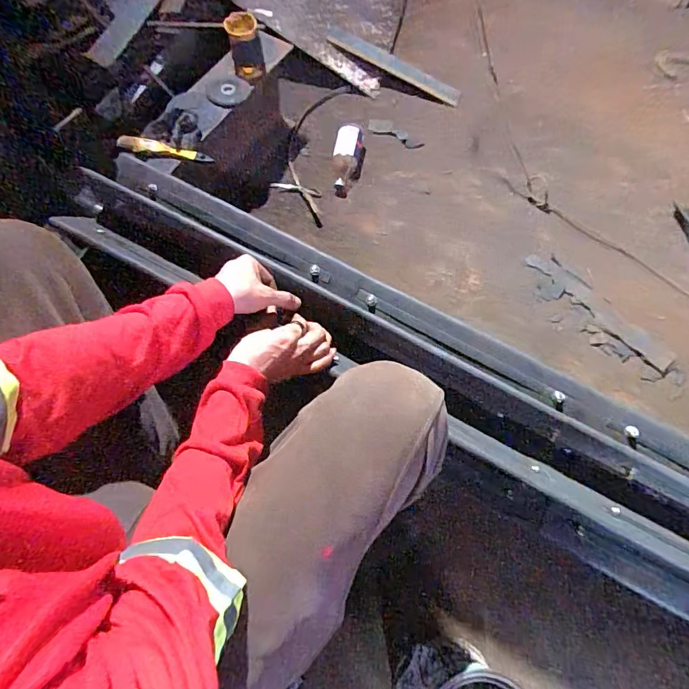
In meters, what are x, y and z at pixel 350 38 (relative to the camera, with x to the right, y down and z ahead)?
(0.017, -0.786, 1.081)

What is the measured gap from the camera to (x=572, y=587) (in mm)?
727

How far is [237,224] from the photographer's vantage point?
0.621 metres

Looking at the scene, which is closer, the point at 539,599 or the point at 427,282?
the point at 539,599

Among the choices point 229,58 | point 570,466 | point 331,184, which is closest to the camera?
point 570,466

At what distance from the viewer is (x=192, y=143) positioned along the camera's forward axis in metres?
0.765

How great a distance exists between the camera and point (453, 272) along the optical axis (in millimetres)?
950

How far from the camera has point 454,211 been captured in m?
1.008

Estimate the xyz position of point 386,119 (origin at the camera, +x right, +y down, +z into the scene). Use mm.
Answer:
(106, -566, 1063)

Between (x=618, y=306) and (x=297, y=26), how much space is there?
104.5cm

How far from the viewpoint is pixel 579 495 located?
521 millimetres

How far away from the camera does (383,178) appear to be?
1.031 metres

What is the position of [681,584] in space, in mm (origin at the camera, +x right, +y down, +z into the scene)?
(414, 294, 517)

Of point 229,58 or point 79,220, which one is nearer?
point 79,220

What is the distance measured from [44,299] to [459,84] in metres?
1.127

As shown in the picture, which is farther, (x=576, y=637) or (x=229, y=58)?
(x=229, y=58)

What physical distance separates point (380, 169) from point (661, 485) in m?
0.849

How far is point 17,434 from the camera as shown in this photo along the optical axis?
347 millimetres

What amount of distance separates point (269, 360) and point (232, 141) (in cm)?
53.4

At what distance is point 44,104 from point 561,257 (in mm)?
1106

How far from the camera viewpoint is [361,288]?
0.605 m

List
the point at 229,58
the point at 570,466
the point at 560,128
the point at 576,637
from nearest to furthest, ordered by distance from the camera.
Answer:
the point at 570,466 < the point at 576,637 < the point at 229,58 < the point at 560,128

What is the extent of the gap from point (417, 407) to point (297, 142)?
826mm
